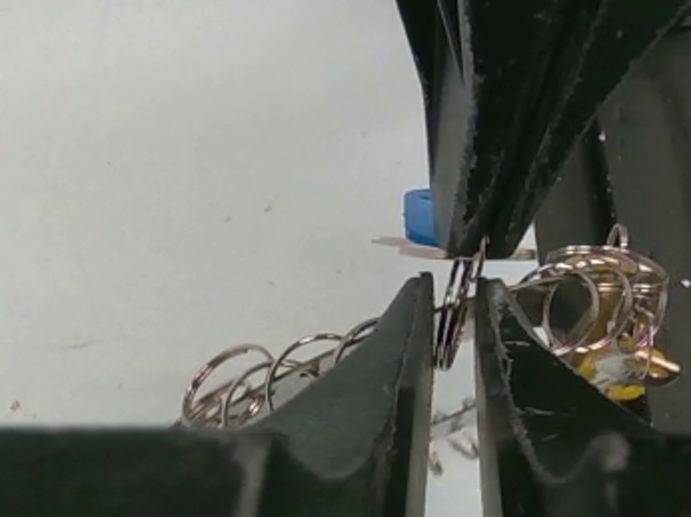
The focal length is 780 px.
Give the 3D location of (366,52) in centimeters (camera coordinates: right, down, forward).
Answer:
(1.2, -11.7, 44.1)

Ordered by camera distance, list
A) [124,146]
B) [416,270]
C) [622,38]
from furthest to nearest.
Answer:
[124,146]
[416,270]
[622,38]

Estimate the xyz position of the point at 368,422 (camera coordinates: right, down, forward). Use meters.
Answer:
(0.003, 0.017, 0.083)

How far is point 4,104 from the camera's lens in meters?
0.445

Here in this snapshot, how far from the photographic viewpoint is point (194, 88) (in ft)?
1.445

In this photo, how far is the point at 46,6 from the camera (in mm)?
467

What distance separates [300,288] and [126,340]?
0.278ft

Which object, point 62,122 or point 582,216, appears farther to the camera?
point 62,122

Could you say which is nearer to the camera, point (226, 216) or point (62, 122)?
point (226, 216)

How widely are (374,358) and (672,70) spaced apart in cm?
38.2

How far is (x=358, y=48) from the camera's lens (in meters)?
0.443

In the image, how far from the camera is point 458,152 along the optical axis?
0.123 meters

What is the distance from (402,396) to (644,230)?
1.086 feet

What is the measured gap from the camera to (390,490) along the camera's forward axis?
1.77 inches

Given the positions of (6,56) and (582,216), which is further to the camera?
(6,56)

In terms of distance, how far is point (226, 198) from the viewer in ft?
1.364

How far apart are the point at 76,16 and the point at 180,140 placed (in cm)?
10.6

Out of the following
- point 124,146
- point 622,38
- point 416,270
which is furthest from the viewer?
point 124,146

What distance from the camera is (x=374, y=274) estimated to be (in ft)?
1.299

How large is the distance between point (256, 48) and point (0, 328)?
0.637 ft

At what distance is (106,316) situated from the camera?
39.9cm

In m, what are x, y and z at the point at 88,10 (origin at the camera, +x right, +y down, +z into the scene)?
(-0.146, -0.143, 0.464)

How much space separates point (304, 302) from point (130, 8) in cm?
20.8
